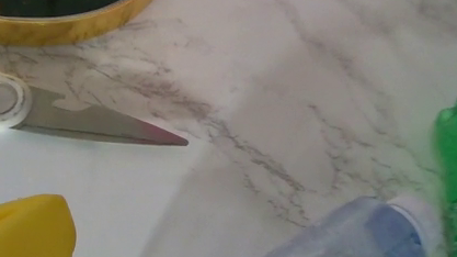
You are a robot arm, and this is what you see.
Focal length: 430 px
Would tapping the scissors @ 45,113 from the right move it closer to the middle of the image?
a) no
b) yes

a

Which side edge of the frame is the scissors @ 45,113 farthest from: left or right?
a) left
b) right

b

